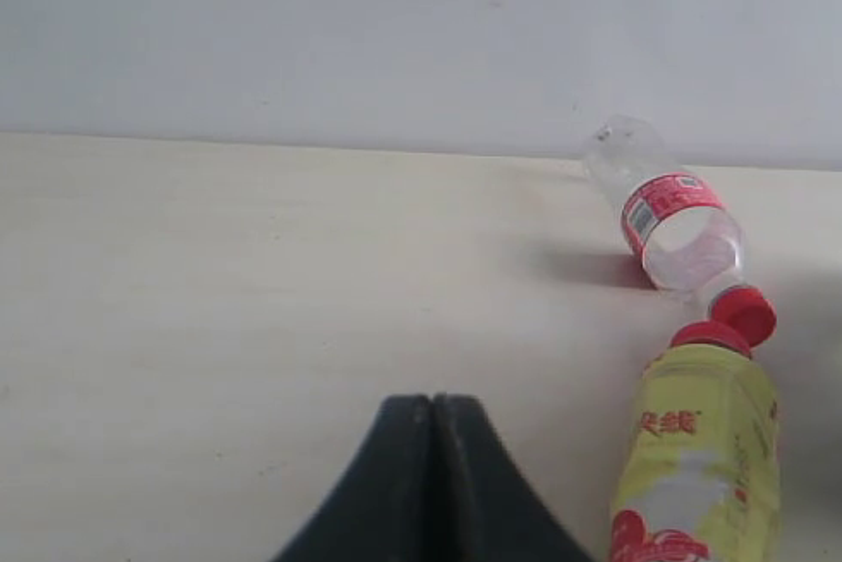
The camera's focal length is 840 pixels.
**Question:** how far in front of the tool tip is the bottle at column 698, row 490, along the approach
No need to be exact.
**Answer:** The forward distance from the fingertips along the approach axis to the bottle at column 698, row 490 is 157 millimetres.

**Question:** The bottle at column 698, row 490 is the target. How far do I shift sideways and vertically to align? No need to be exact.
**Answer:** The planar move that aligns the end effector with the bottle at column 698, row 490 is 96 millimetres to the right and 125 millimetres down.

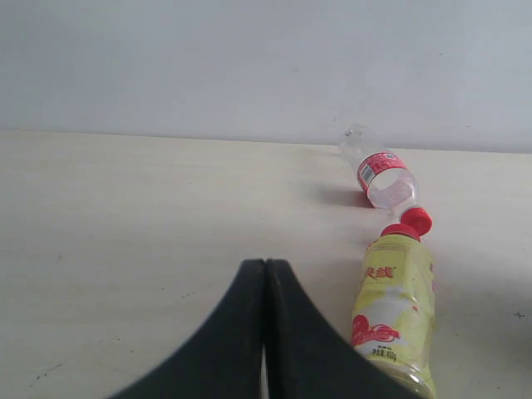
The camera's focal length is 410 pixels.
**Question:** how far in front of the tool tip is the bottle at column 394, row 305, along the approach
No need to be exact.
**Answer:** The forward distance from the fingertips along the approach axis to the bottle at column 394, row 305 is 157 millimetres.

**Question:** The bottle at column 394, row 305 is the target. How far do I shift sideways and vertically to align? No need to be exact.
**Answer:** The planar move that aligns the end effector with the bottle at column 394, row 305 is 96 millimetres to the right and 125 millimetres down.

